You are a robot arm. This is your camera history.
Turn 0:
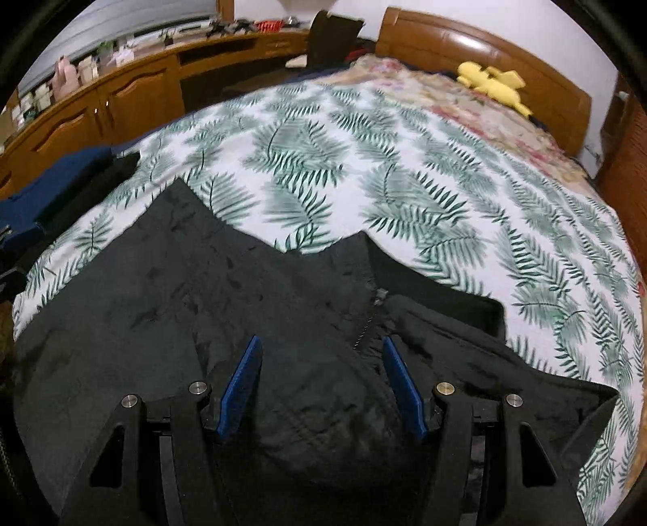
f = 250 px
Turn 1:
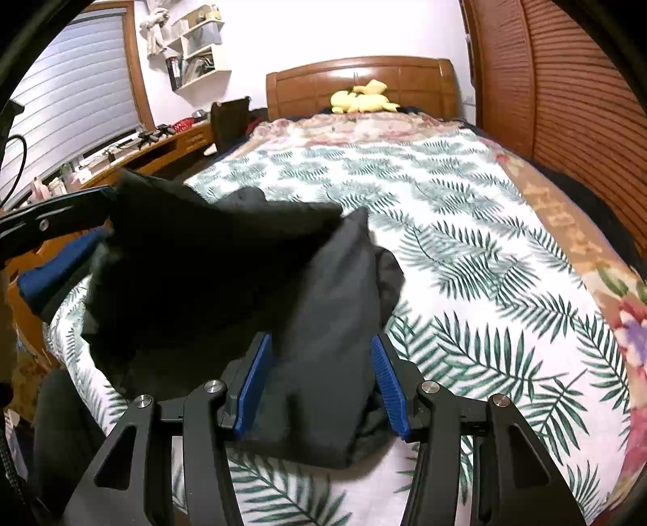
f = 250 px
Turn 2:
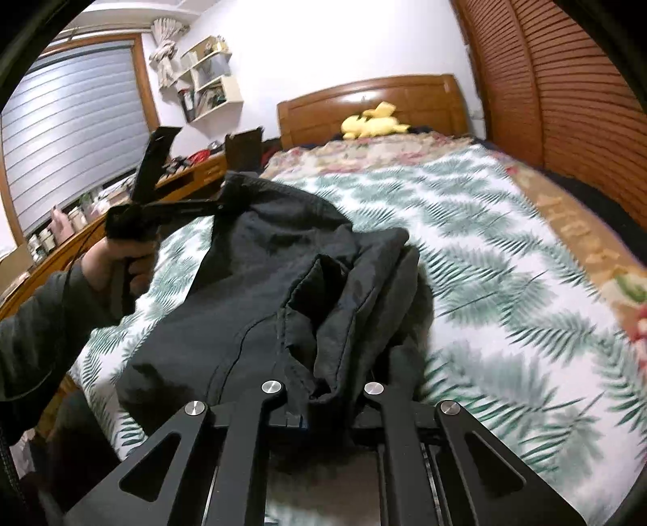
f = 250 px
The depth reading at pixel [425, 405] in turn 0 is 68 millimeters.
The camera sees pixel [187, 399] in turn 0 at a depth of 66 millimeters.
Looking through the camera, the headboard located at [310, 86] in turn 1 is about 1510 millimeters away.
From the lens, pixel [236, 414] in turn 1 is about 66 millimeters away.
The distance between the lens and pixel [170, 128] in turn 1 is 1629 millimeters.
